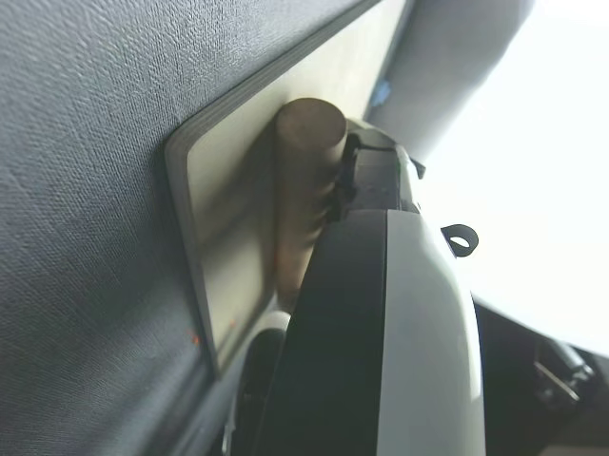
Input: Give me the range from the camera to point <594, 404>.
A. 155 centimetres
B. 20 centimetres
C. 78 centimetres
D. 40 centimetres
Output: D
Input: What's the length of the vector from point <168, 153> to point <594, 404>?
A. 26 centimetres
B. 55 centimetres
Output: B
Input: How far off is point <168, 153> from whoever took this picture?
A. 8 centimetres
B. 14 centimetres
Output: A
